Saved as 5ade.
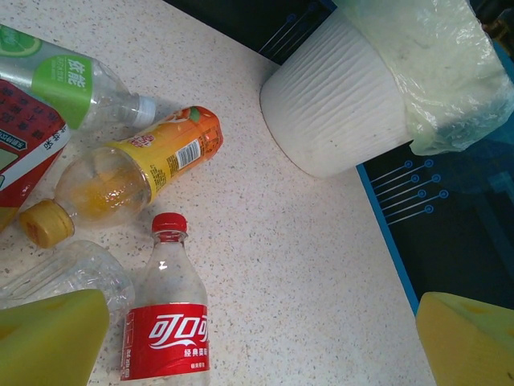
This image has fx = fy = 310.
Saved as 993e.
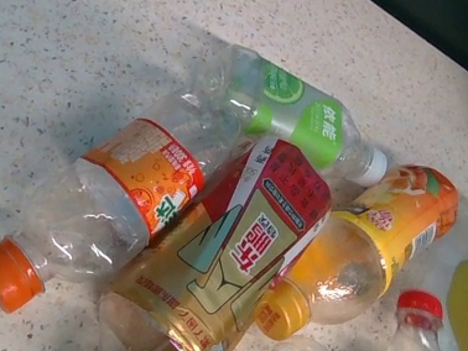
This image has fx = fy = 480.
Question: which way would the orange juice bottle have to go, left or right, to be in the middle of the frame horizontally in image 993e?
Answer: left

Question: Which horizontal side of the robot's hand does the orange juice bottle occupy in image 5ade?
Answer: left

